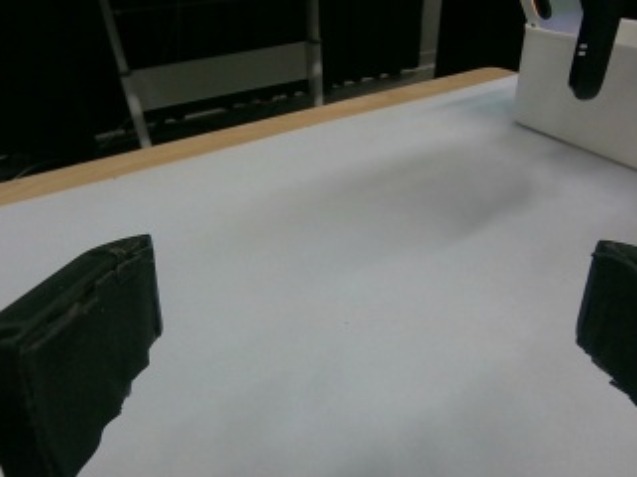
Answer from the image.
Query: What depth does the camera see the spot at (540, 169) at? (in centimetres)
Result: Roughly 37.0 centimetres.
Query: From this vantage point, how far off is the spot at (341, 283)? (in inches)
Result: The camera is 10.4 inches from the spot at (341, 283).
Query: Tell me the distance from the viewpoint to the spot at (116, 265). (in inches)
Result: Around 3.0 inches.
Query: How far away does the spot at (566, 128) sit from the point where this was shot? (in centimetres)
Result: Its depth is about 39.9 centimetres.
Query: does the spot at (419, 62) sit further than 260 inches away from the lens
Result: No.
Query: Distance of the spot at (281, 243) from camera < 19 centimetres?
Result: No.
